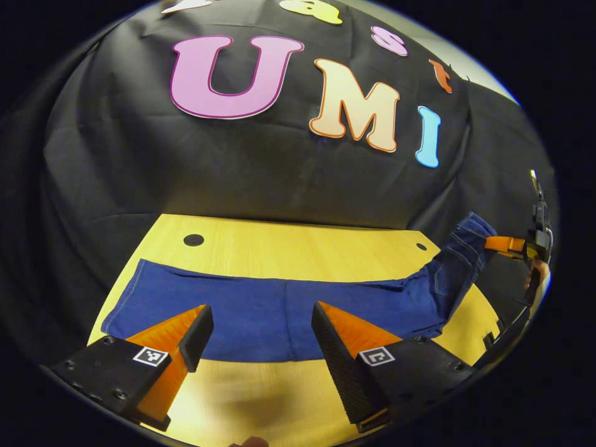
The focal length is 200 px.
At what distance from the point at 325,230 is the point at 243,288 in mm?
379

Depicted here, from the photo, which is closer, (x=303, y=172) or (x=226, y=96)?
(x=226, y=96)

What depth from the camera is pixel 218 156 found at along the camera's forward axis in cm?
46.5

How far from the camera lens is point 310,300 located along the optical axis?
375 millimetres

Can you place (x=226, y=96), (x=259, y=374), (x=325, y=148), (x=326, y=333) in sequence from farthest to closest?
1. (x=325, y=148)
2. (x=226, y=96)
3. (x=259, y=374)
4. (x=326, y=333)

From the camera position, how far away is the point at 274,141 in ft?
1.55

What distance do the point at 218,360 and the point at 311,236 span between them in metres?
0.46

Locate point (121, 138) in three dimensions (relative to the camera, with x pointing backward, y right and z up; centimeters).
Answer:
(-33.6, -47.6, 28.3)

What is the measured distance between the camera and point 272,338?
10.98 inches

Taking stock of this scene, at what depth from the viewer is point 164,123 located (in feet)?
1.20

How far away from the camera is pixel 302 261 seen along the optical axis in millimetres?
493

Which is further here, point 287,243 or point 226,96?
point 287,243

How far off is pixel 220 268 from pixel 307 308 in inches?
8.37

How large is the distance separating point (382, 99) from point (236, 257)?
661mm

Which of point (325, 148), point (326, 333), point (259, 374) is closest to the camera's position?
point (326, 333)

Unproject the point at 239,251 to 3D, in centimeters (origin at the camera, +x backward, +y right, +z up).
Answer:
(-47.6, -14.4, -7.9)

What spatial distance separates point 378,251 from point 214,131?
0.62m

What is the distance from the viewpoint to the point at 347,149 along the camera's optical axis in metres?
0.53

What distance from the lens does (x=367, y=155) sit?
1.801 ft

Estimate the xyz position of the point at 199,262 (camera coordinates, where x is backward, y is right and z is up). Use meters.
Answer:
(-0.401, -0.220, -0.103)

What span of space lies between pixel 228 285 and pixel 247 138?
39.7 cm

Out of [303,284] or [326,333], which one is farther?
[303,284]

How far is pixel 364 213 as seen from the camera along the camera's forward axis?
2.251ft
